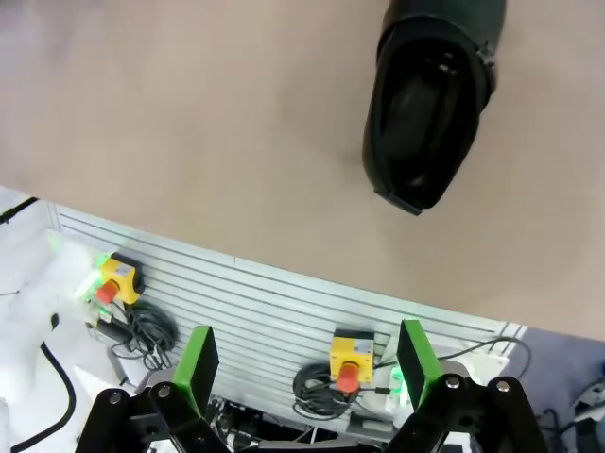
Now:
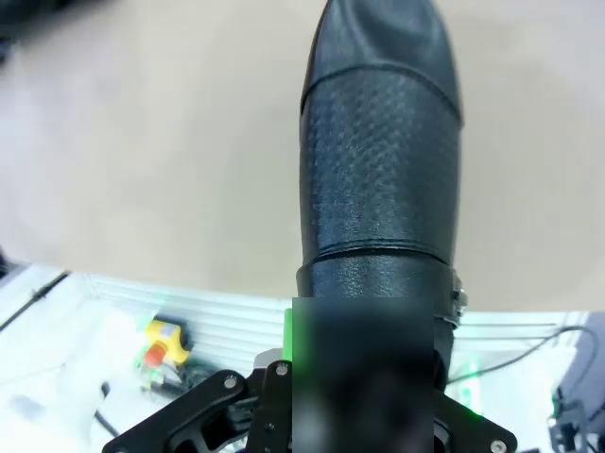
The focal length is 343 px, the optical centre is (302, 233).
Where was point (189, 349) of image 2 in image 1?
[140, 292]
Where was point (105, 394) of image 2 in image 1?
[53, 326]
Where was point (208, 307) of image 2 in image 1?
[165, 253]
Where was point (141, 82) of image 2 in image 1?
[145, 28]
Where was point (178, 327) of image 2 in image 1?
[133, 269]
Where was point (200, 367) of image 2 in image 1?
[148, 311]
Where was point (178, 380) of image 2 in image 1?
[124, 321]
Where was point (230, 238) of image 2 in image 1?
[201, 191]
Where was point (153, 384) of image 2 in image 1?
[100, 322]
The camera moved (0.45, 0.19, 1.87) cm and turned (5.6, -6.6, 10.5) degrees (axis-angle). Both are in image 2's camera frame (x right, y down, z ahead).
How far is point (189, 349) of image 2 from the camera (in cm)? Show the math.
Same point in image 1: (140, 292)
Lens distortion: too large to triangulate
Depth by eye ≈ 67.4 cm
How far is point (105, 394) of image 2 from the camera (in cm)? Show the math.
Same point in image 1: (53, 326)
Lens distortion: too large to triangulate
Depth by eye ≈ 58.6 cm
